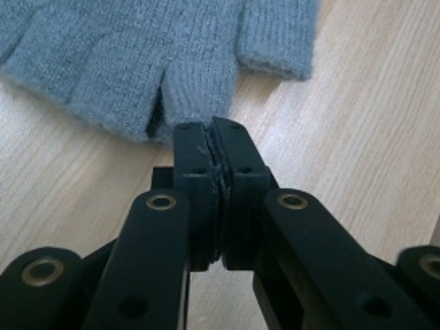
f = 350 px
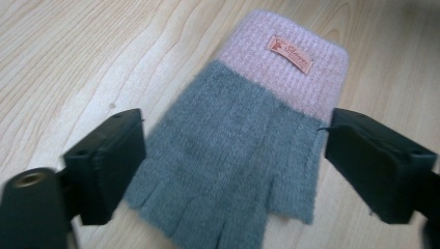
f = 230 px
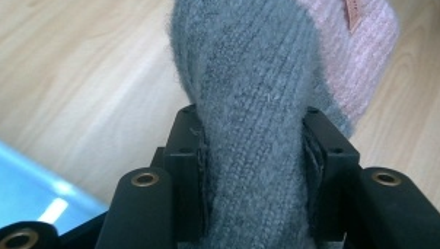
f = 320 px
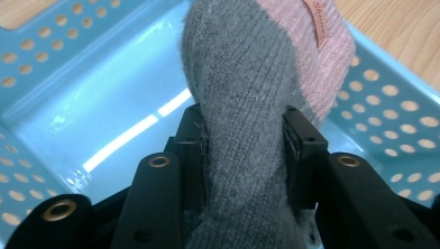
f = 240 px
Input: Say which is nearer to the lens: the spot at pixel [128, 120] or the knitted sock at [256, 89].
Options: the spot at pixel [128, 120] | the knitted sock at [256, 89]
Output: the knitted sock at [256, 89]
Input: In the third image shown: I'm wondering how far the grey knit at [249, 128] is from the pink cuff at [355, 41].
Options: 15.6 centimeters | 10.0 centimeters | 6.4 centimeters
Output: 6.4 centimeters
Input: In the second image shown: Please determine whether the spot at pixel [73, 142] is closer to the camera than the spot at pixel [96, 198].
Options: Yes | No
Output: No
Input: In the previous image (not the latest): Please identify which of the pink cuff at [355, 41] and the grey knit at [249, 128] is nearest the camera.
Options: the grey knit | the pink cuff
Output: the grey knit
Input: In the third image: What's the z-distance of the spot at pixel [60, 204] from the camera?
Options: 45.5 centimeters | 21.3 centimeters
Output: 21.3 centimeters
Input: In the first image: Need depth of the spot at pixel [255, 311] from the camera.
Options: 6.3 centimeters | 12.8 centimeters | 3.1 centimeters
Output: 12.8 centimeters
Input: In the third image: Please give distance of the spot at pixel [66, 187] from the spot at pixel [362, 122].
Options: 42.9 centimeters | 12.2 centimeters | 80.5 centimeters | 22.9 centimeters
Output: 22.9 centimeters
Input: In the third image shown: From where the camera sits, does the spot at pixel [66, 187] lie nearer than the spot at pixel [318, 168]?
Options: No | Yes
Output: No
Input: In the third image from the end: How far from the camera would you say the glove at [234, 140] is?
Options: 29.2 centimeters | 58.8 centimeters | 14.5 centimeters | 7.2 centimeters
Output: 14.5 centimeters
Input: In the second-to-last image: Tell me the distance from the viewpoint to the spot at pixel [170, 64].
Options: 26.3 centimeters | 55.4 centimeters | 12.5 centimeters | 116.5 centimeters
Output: 26.3 centimeters
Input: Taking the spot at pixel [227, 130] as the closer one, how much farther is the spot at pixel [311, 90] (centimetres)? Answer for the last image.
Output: 2.5 centimeters.
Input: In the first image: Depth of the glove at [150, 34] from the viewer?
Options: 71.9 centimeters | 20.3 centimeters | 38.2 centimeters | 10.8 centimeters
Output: 10.8 centimeters
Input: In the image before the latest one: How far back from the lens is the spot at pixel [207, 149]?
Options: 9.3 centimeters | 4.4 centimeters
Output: 9.3 centimeters
